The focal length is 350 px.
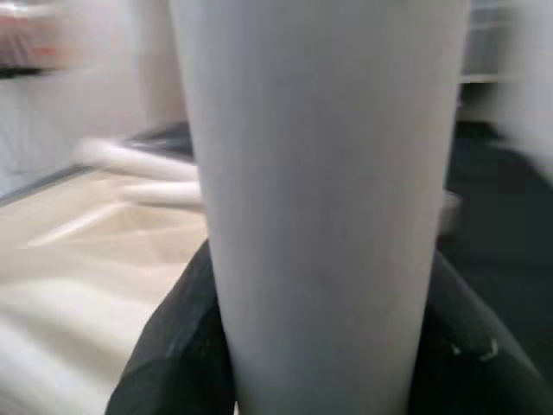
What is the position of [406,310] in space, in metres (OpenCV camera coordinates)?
(0.020, 0.017, 0.054)

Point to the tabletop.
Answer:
(78, 252)

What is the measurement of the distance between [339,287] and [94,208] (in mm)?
347

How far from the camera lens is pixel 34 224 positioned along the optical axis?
1.059ft

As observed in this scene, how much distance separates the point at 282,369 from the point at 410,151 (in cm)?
3.9

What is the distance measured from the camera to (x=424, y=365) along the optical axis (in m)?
0.060

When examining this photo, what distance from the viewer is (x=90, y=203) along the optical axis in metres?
0.353

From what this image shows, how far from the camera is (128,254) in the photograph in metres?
0.282

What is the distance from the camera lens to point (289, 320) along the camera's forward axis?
0.173ft

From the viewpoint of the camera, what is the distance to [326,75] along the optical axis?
46 millimetres

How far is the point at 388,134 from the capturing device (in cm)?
4.9

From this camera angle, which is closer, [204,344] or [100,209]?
[204,344]

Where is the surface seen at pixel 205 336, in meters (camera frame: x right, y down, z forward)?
(-0.011, 0.022, 0.057)

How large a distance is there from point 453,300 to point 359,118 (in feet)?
0.119

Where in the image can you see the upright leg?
(320, 199)

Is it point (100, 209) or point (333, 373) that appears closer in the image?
point (333, 373)

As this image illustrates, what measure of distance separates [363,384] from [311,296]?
0.71 inches

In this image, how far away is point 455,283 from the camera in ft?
0.208
